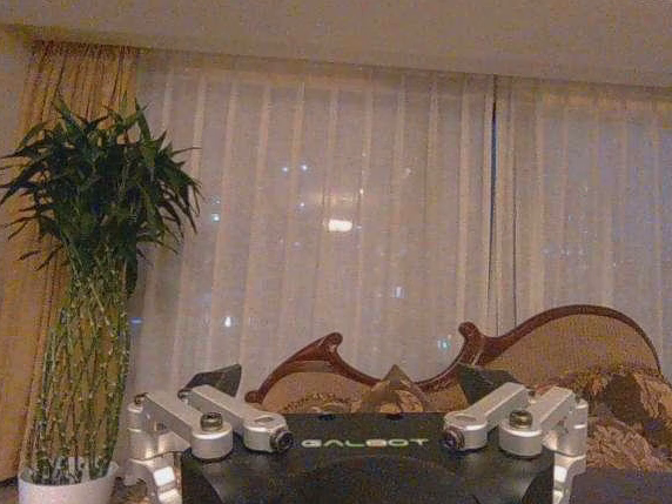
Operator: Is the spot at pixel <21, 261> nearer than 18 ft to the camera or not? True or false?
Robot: True.
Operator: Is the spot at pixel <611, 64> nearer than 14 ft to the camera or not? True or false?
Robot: True.
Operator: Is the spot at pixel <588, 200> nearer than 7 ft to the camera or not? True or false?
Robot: False.
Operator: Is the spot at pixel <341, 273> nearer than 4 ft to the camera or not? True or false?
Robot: False.
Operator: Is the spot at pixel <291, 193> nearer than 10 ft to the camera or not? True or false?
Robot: True.
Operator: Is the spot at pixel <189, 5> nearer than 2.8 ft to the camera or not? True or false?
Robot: False.
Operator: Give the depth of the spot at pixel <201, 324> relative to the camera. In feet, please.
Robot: 8 ft.
